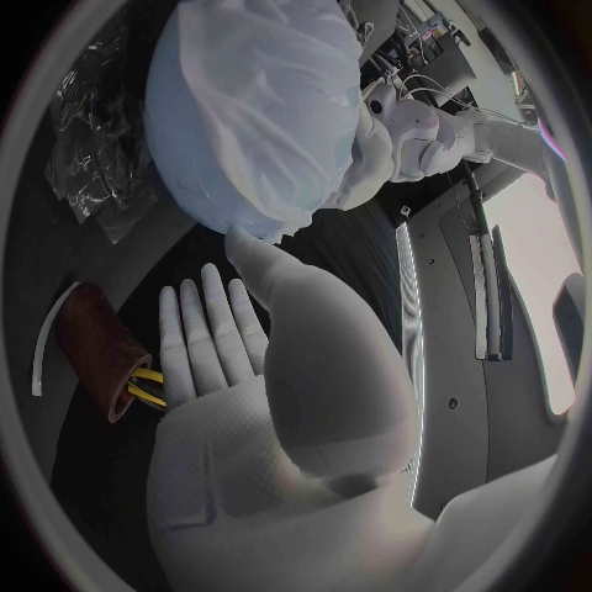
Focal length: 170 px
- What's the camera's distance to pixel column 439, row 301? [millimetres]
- Estimated at 1234 millimetres.
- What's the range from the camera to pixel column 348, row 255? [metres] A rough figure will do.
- That's 1.19 metres.
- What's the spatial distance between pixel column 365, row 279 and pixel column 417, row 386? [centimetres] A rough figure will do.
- Looks like 82 centimetres.
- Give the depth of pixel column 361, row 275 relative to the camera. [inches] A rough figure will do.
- 48 inches.
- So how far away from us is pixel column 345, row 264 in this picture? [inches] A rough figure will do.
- Roughly 45 inches from the viewpoint.
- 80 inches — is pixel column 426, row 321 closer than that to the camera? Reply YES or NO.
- YES
